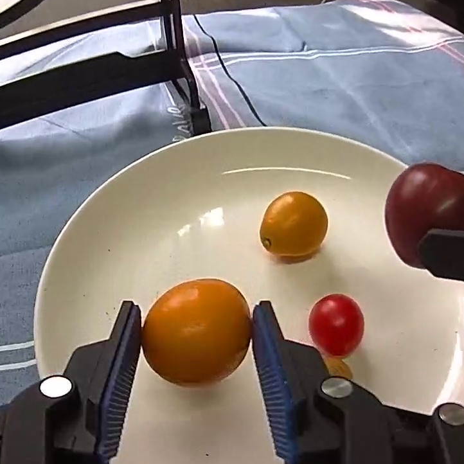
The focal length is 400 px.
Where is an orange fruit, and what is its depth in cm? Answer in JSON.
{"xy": [198, 325], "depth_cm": 11.4}
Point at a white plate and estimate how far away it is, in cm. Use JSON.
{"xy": [180, 214], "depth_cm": 26.1}
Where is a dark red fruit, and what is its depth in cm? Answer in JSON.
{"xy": [427, 197], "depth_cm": 12.1}
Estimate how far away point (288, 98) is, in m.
0.371
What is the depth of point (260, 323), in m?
0.109
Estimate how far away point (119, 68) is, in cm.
34.6
